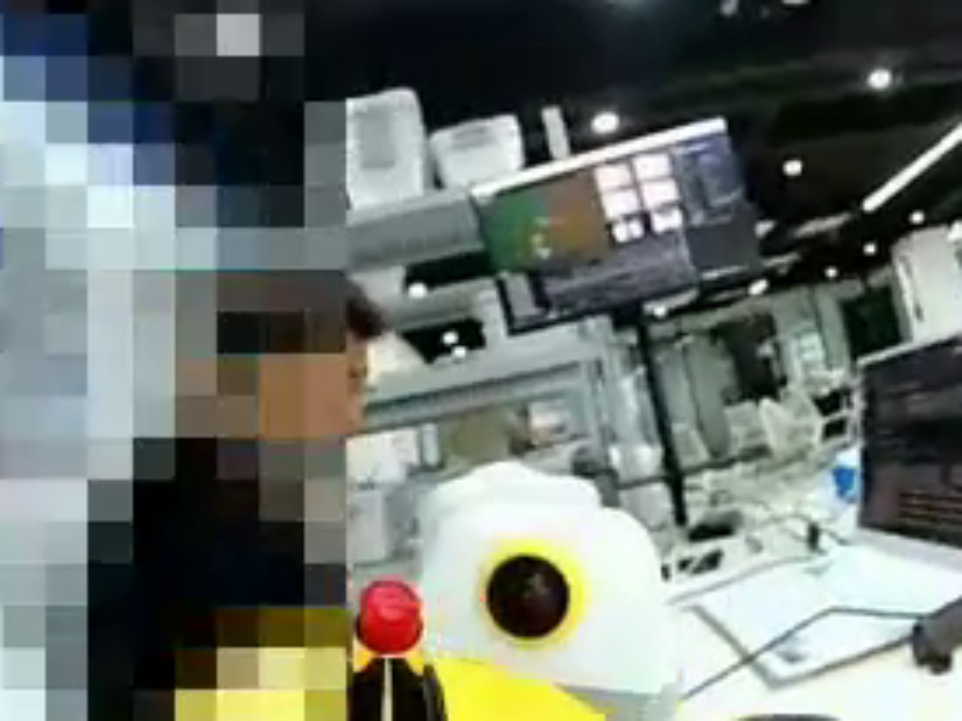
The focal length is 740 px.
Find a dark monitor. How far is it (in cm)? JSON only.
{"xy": [596, 232], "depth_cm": 164.6}
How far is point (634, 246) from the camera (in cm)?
162.4
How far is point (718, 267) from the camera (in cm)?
157.2
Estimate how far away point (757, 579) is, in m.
0.893
